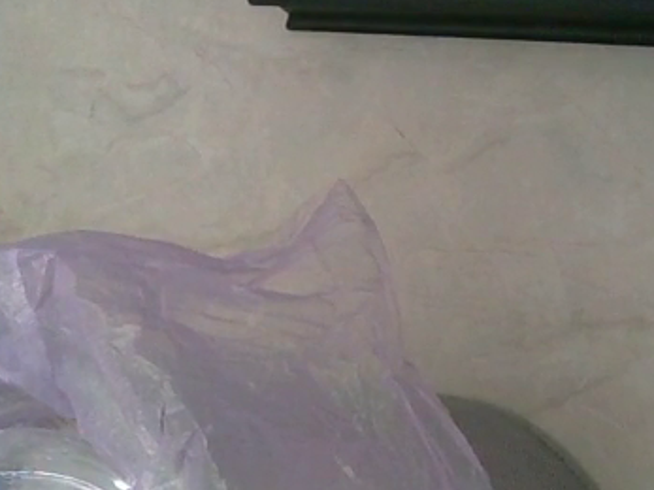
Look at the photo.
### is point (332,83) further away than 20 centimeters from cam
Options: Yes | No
Yes

